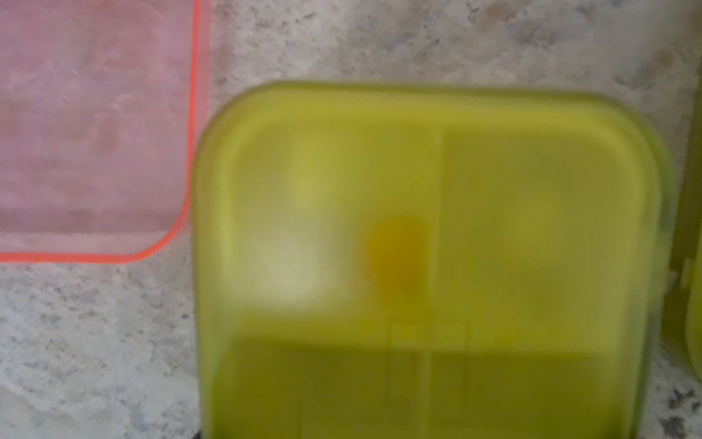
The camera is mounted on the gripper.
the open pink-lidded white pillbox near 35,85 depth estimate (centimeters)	12
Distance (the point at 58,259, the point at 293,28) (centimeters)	8
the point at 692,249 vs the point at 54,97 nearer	point at 692,249
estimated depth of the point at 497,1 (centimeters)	11
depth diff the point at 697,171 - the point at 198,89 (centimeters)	-2
